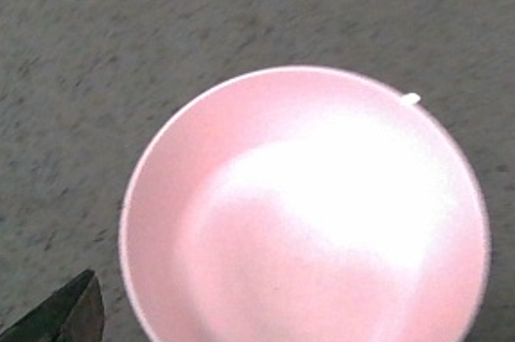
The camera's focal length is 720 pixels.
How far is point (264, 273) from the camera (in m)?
0.266
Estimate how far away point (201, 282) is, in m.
0.257
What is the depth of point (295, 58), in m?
0.308
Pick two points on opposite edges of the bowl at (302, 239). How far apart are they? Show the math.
Actual size ~ 12.2 cm
Edges: (119, 243), (488, 243)
Apparent size = 488 - 119 = 369 px
